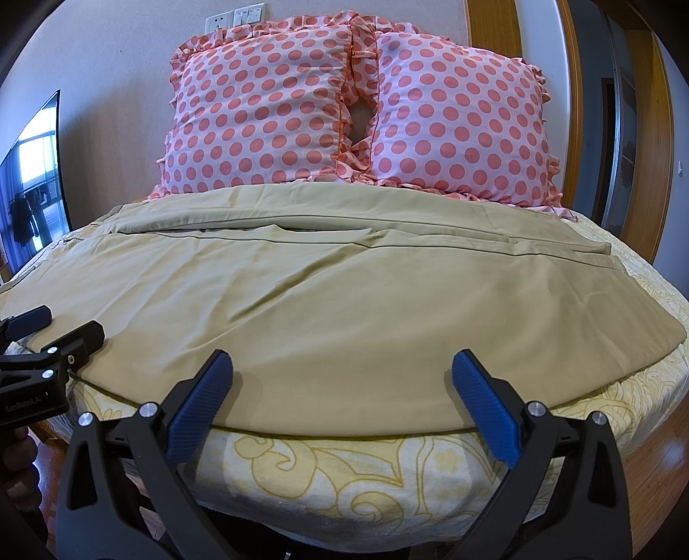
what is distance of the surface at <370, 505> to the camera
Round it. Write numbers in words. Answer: Seven centimetres.
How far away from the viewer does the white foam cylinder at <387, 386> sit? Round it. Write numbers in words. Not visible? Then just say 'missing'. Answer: missing
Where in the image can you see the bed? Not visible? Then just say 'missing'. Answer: <344, 465>
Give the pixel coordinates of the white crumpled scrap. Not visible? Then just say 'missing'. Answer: missing
